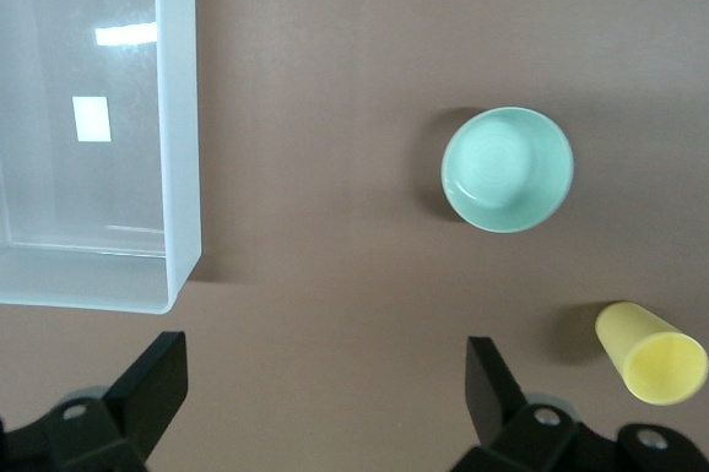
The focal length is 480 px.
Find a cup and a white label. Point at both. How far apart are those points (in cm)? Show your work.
Cup: pixel (660, 362), depth ≈ 48.1 cm
White label: pixel (92, 128), depth ≈ 48.8 cm
Difference in the image plane ≈ 63.1 cm
Depth difference = 48.8 - 48.1 = 0.7 cm
Distance = √(difference in the image plane² + depth difference²) = √(63.1² + 0.7²) = 63.1 cm
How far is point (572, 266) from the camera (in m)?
0.510
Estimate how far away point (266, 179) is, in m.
0.496
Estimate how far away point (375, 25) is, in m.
0.457
